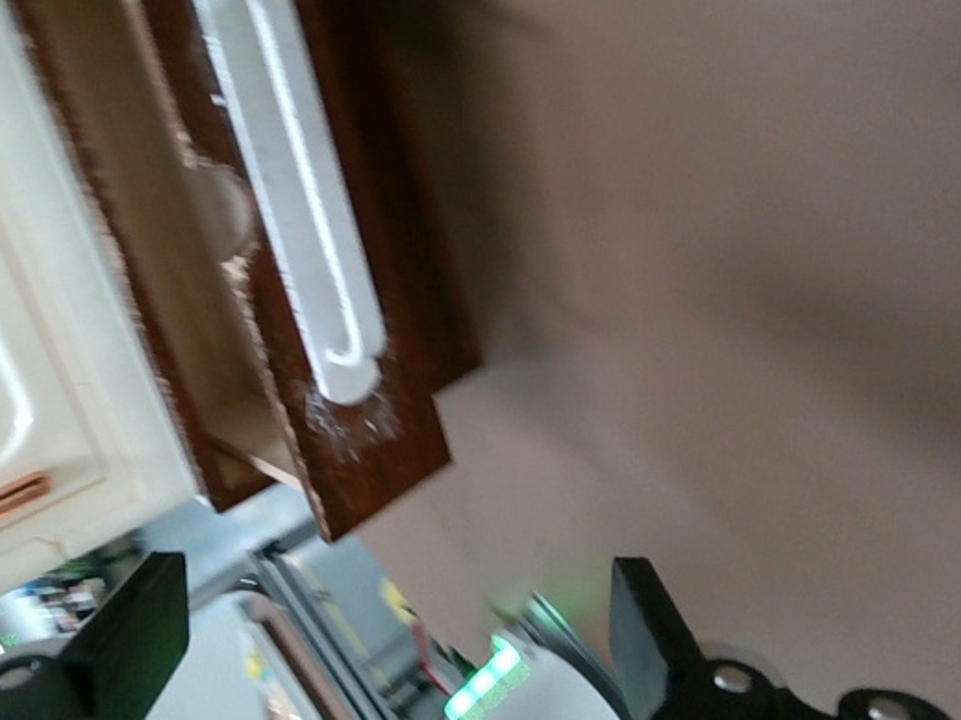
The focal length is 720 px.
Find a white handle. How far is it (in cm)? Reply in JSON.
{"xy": [245, 12], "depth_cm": 28.4}
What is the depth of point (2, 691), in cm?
9.7
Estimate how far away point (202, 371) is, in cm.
41.1
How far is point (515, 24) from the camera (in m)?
0.379
